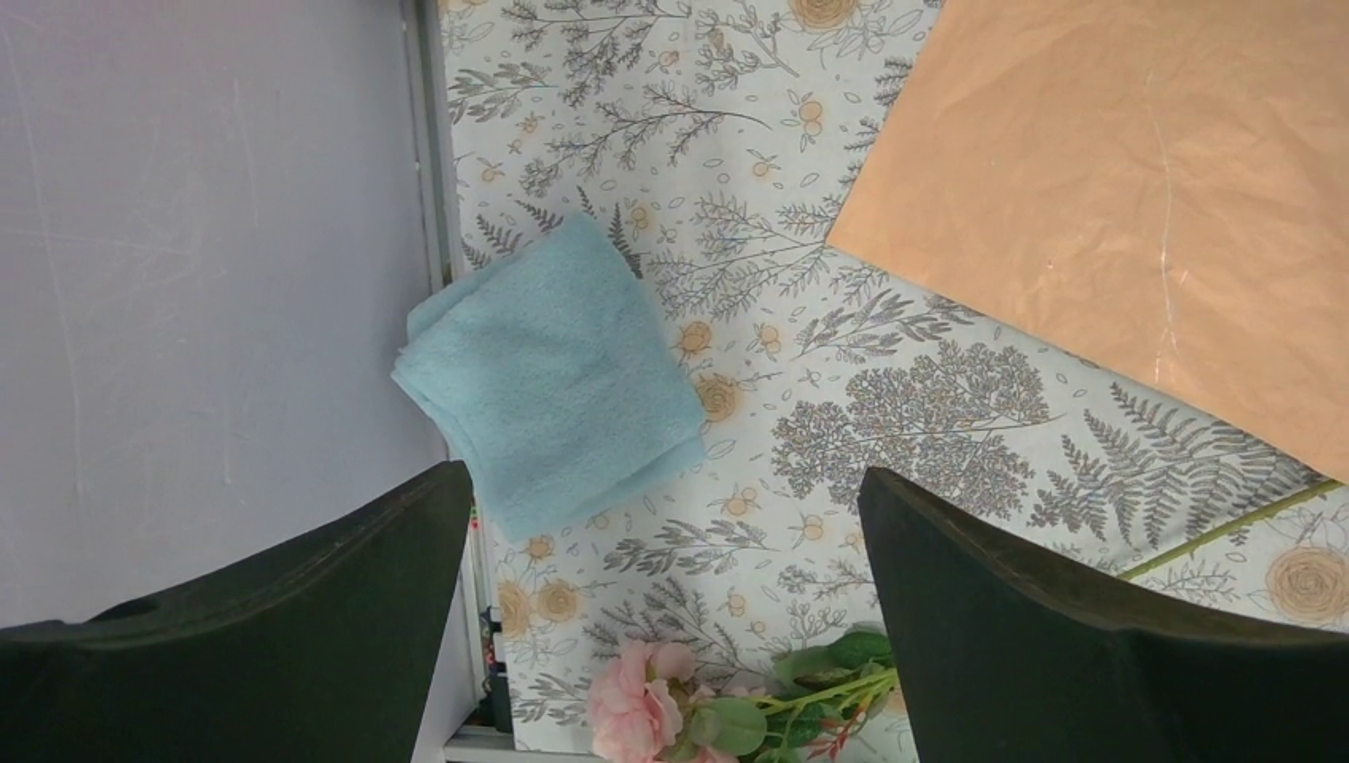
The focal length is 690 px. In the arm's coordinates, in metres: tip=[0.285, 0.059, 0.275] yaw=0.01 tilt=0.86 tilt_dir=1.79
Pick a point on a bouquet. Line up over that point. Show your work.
Bouquet: at (662, 719)
Spot straight below the gripper: (779, 403)
Error right in the image ~ -0.059 m
Error up in the image ~ -0.176 m
Image right, in the arm's axes = (cos(yaw), sin(yaw)) = (cos(0.01), sin(0.01)) = (1.000, 0.010)
Image up, in the arm's axes = (-sin(yaw), cos(yaw)) = (-0.010, 1.000)
Move = error right * image right + error up * image up = -0.059 * (1.000, 0.010) + (-0.176) * (-0.010, 1.000) = (-0.057, -0.177) m
Goal = tip + move = (0.285, 0.059) + (-0.057, -0.177) = (0.228, -0.118) m
Distance to move = sqrt((-0.057)**2 + (-0.177)**2) = 0.186 m
Lined up already (within 0.02 m)? 0.186 >= 0.02, so no
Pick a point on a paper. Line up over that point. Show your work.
Paper: at (1103, 186)
Spot straight below the gripper: (779, 403)
Error right in the image ~ 0.170 m
Error up in the image ~ 0.117 m
Image right, in the arm's axes = (cos(yaw), sin(yaw)) = (cos(0.01), sin(0.01)) = (1.000, 0.010)
Image up, in the arm's axes = (-sin(yaw), cos(yaw)) = (-0.010, 1.000)
Move = error right * image right + error up * image up = 0.170 * (1.000, 0.010) + 0.117 * (-0.010, 1.000) = (0.169, 0.119) m
Goal = tip + move = (0.285, 0.059) + (0.169, 0.119) = (0.454, 0.178) m
Distance to move = sqrt(0.169**2 + 0.119**2) = 0.207 m
Lined up already (within 0.02 m)? 0.207 >= 0.02, so no
